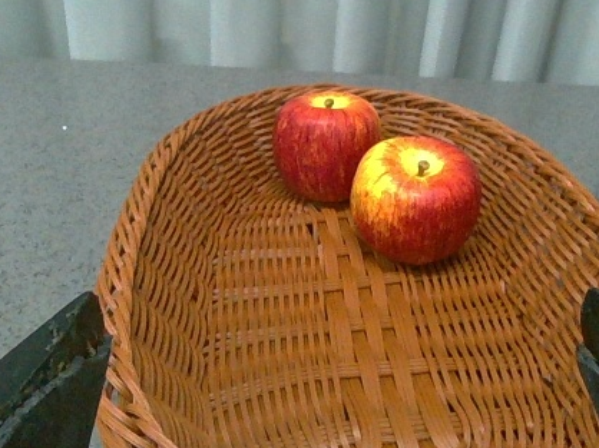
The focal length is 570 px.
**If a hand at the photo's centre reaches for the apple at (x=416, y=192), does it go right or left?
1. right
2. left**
1

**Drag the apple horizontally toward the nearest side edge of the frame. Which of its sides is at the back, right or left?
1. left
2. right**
1

